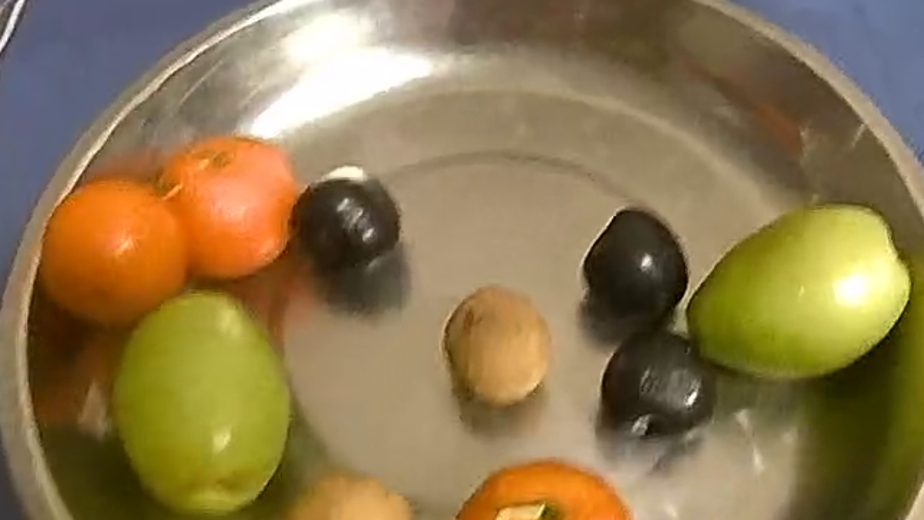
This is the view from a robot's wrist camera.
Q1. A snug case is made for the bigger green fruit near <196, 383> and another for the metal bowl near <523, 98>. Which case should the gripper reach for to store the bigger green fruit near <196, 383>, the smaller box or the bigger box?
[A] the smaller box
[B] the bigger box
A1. [A]

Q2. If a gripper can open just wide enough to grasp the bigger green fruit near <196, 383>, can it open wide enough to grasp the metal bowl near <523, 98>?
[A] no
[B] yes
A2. [A]

